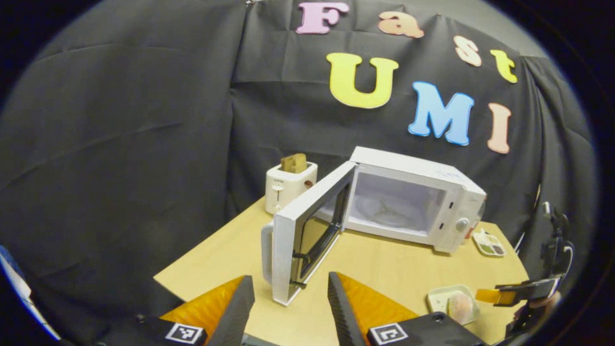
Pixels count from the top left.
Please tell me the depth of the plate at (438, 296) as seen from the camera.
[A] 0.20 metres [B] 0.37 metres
B
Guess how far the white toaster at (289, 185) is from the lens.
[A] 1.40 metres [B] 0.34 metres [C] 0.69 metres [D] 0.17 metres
C
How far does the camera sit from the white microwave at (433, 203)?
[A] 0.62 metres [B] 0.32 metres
A
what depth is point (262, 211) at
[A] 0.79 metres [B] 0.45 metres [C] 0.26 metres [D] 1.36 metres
A
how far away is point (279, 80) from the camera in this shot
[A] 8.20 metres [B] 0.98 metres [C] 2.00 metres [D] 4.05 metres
B
